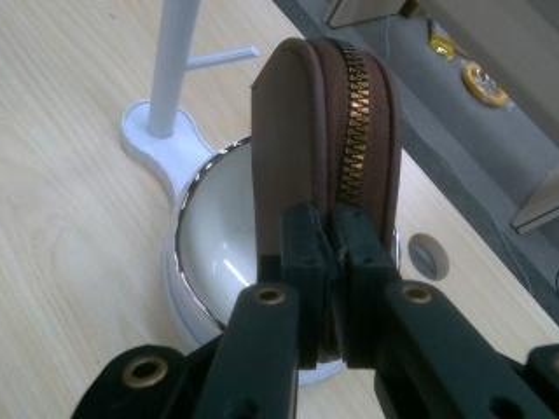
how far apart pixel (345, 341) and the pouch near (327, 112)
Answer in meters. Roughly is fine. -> 0.07 meters.
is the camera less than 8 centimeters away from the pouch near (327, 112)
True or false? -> False.
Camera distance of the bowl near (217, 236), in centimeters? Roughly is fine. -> 26 centimeters.
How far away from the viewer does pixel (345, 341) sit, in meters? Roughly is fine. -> 0.08 meters.
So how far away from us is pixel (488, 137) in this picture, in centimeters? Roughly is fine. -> 182 centimeters.
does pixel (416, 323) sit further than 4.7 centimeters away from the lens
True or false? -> True.
